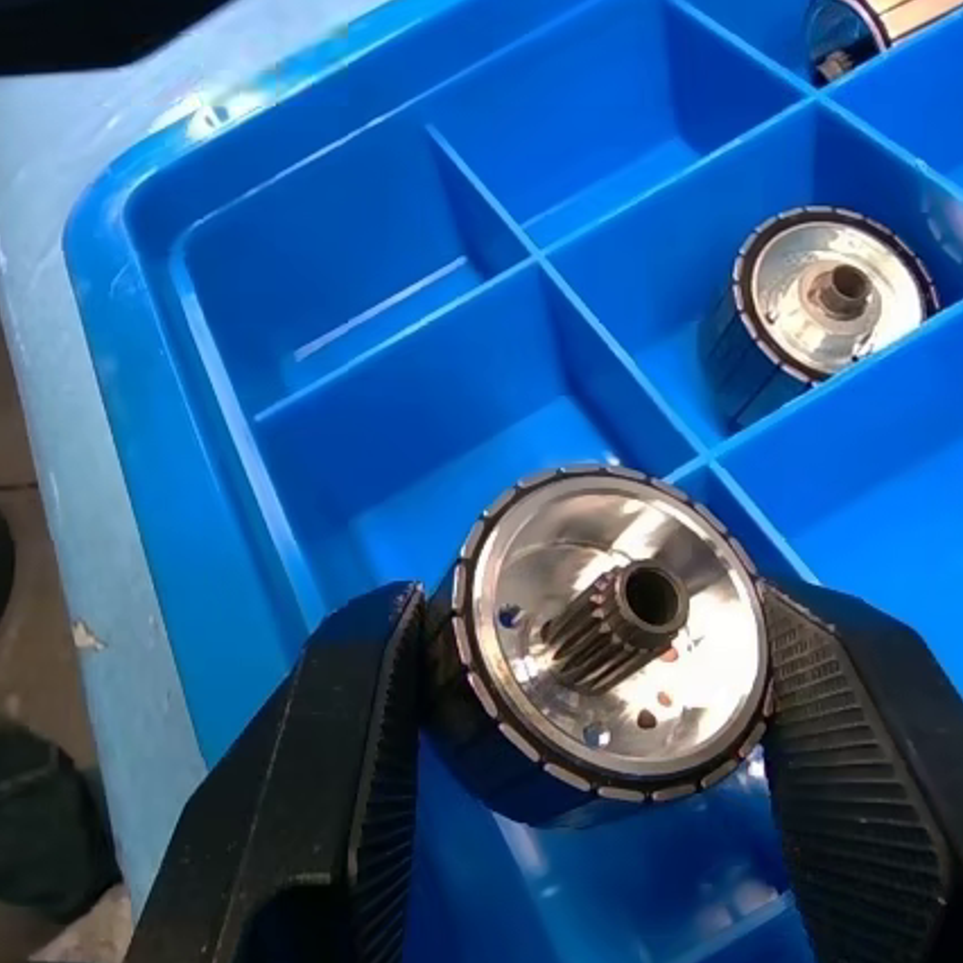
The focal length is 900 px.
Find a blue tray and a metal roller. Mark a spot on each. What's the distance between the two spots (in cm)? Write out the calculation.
Blue tray: at (471, 238), depth ~ 18.6 cm
Metal roller: at (595, 618), depth ~ 8.8 cm
Gap across the image ~ 6.8 cm
Depth gap = 18.6 - 8.8 = 9.8 cm
Straight-line distance = sqrt(gap across the image**2 + depth gap**2) = sqrt(6.8**2 + 9.8**2) = 11.9 cm
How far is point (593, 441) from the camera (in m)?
0.169
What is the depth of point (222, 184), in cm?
17.0
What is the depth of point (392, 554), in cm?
16.8
